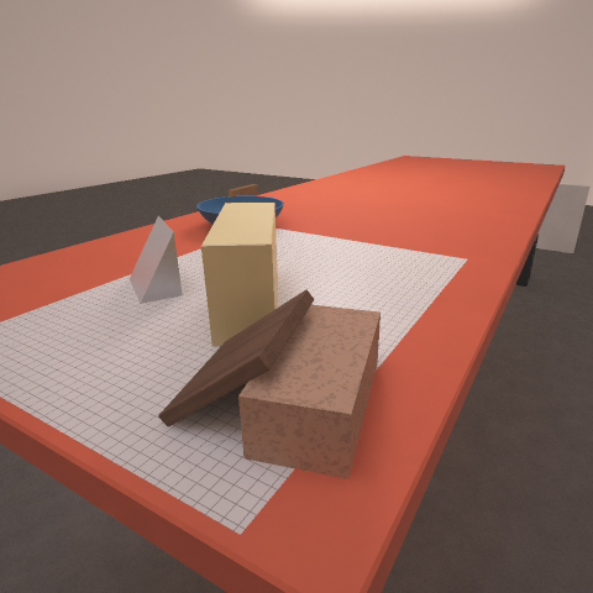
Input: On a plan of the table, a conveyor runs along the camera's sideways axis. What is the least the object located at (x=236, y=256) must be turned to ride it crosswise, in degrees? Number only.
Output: 1
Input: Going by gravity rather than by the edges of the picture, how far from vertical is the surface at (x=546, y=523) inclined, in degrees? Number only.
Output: 90
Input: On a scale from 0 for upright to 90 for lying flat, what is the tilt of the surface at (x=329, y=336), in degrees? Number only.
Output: 90
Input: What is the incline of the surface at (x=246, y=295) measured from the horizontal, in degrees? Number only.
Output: 90
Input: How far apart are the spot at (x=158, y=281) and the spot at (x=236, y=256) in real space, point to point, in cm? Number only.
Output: 13.9
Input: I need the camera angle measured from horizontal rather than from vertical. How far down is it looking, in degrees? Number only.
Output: 24
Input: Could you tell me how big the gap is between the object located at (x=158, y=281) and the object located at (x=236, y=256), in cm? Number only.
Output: 4.4
